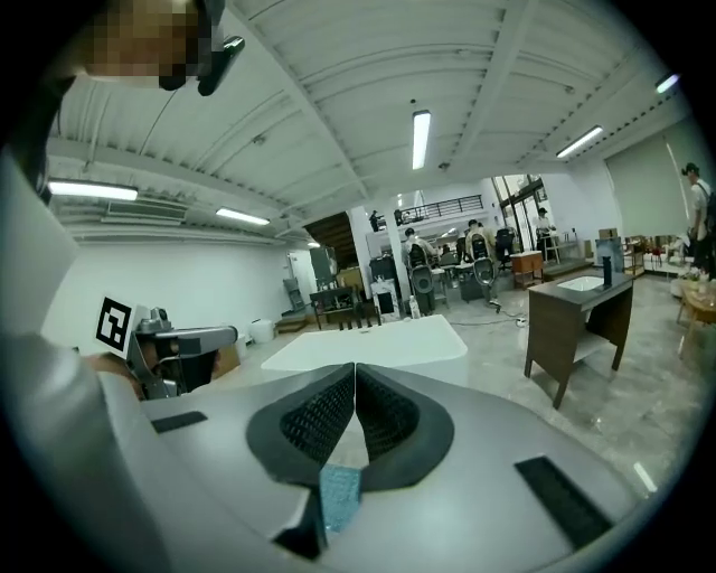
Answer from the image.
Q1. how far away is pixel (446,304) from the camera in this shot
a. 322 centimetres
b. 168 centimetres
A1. a

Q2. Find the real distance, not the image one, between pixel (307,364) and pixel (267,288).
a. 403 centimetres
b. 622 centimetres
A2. a

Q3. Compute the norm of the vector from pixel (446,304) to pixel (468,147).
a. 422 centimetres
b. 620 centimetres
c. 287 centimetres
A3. c

